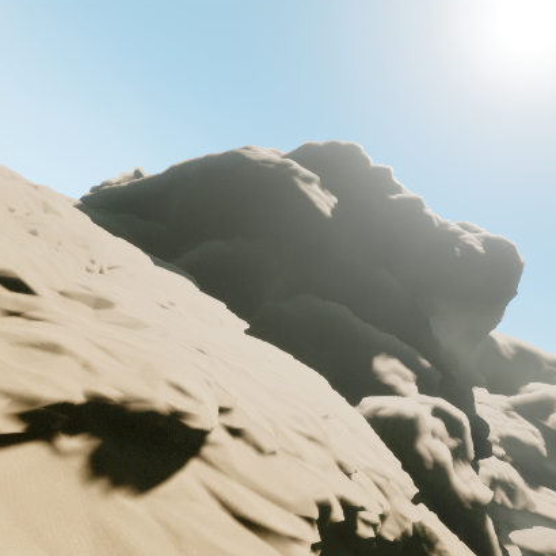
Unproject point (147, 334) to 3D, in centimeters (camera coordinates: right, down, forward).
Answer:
(-329, 146, 1080)

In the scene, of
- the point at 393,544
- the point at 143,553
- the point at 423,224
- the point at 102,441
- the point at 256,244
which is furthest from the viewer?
the point at 423,224

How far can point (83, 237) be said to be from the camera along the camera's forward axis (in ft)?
55.1

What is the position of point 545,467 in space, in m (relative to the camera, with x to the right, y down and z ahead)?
(35.85, 25.44, 55.69)

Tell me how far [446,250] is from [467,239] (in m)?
4.73

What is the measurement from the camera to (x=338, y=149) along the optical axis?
58.1 meters

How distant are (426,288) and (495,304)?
9.44 meters

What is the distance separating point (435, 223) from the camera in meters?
56.5

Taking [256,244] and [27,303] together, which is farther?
[256,244]

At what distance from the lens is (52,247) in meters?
14.2

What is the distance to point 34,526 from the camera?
5297 mm

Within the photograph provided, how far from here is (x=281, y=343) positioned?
3342 centimetres

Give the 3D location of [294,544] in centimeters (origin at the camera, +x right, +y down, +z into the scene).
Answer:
(31, 485, 735)

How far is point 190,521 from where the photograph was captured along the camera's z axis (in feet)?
21.3

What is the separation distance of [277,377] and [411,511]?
6.81 m

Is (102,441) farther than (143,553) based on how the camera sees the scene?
Yes

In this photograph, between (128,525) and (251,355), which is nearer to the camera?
(128,525)

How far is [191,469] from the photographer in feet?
24.8

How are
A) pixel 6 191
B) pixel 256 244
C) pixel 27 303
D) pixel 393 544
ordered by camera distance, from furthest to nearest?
pixel 256 244 → pixel 6 191 → pixel 393 544 → pixel 27 303

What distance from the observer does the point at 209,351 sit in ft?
40.2

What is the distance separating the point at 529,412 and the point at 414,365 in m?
43.0

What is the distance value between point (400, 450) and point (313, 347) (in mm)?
13050

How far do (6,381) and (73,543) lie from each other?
2828 mm
